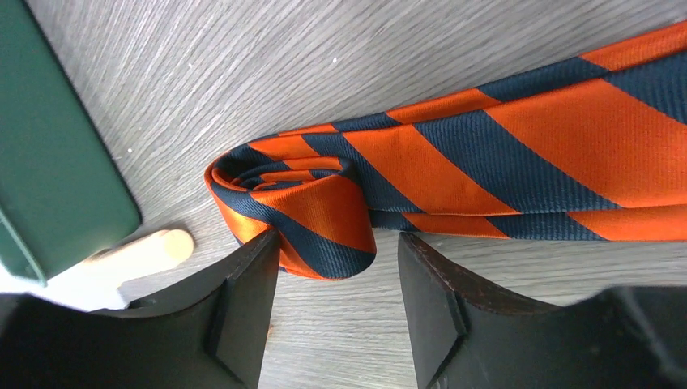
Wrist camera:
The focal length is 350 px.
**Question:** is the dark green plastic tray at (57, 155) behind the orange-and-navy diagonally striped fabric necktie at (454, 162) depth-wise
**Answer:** Yes.

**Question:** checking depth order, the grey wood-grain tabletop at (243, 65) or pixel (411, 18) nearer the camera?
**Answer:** That would be pixel (411, 18).

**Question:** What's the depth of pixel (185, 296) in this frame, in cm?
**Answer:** About 8.0 centimeters.

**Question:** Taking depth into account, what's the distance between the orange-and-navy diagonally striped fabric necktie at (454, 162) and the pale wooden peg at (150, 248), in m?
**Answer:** approx 0.246 meters

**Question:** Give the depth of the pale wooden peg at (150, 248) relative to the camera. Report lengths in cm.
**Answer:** Depth: 26.8 centimeters.

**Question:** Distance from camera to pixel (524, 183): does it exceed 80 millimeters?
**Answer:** Yes.

